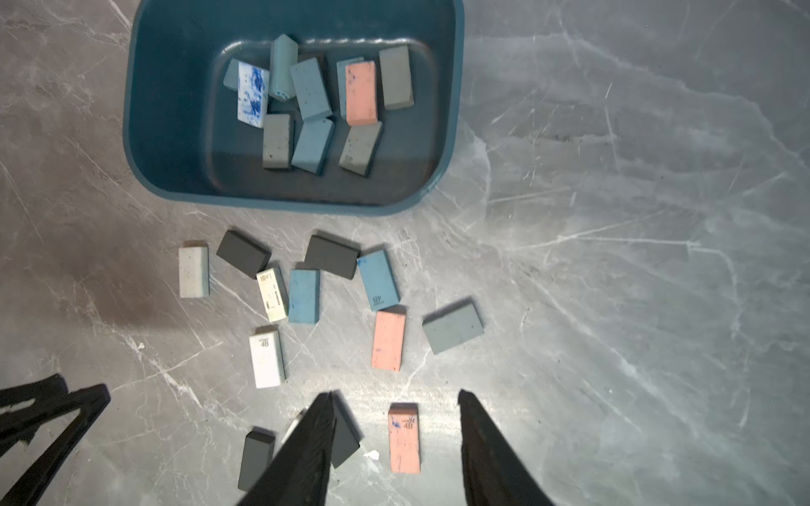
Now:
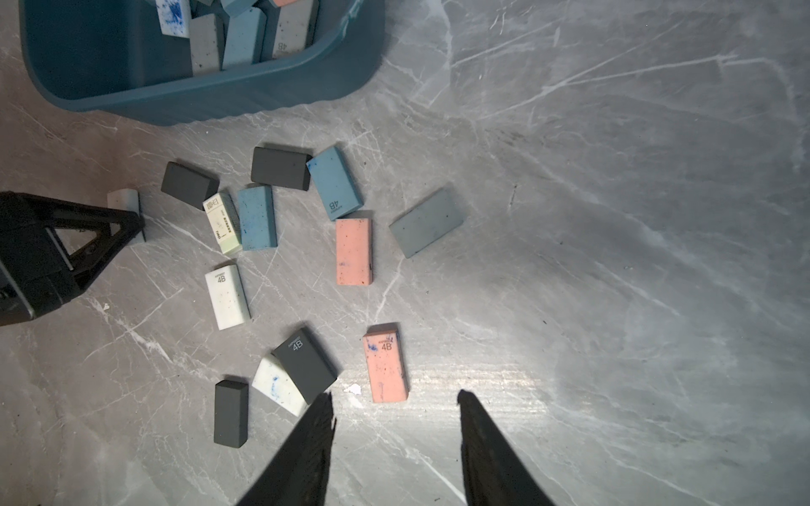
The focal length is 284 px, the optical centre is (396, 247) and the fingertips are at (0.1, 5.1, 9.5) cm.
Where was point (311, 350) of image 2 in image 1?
[340, 419]
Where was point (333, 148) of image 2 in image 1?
[382, 250]
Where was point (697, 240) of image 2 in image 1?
[660, 377]
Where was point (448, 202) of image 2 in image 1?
[474, 315]
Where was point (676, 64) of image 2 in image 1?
[658, 241]
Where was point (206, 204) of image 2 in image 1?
[259, 276]
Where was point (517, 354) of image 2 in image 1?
[514, 444]
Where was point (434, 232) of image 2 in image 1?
[459, 338]
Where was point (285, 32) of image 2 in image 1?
[353, 147]
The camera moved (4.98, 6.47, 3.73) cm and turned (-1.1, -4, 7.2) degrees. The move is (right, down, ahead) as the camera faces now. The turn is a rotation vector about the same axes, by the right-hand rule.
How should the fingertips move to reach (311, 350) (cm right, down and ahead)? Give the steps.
Match in image 1: (340, 419)
Lens distortion: small
Without the rotation = (340, 419) rotated by (1.1, 4, -7.2) degrees = (382, 415)
Parallax in x = 382 − 311 = 71 px
Pixels from centre = 382 − 396 = -14 px
Depth = (focal length × move right − pixels from centre × move ahead) / parallax = (284 × 4.98 − (-14) × 3.73) / 71 = (1414.32 − (-52.22)) / 71 = 1466.54 / 71 = 20.7 cm
Right of the camera ≈ -6.2 cm
Down from the camera ≈ 7.0 cm
Offset = (right, down, depth) − fingertips = (-6.2, 7.0, 20.7) − (0.1, 5.1, 9.5) = (-6.3, 1.9, 11.2) cm
If I closed now, would that point be between the fingertips? no
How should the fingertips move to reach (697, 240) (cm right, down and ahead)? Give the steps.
Match in image 1: (660, 377)
Lens distortion: small, but non-square pixels can throw off triangulation
Depth ≈ 16.5 cm
Right of the camera ≈ 17.6 cm
Down from the camera ≈ -0.3 cm
Offset = (right, down, depth) − fingertips = (17.6, -0.3, 16.5) − (0.1, 5.1, 9.5) = (17.5, -5.4, 7.0) cm
If I closed now, would that point be between the fingertips? no
